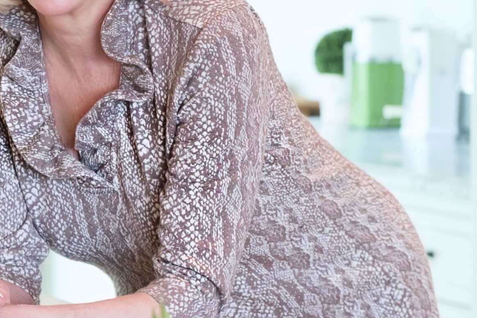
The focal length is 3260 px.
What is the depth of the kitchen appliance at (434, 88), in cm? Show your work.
Endpoints: (433, 27), (429, 135)
True size ≈ 20.1 cm
Apparent size = √((433 − 429)² + (135 − 27)²) = 108 px
Depth = focal length × true size ÷ apparent size = 3260 × 20.1 ÷ 108 = 606.7 cm
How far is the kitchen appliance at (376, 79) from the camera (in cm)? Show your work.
Endpoints: (379, 17), (375, 128)
True size ≈ 20.7 cm
Apparent size = √((379 − 375)² + (128 − 17)²) = 111 px
Depth = focal length × true size ÷ apparent size = 3260 × 20.7 ÷ 111 = 607.9 cm
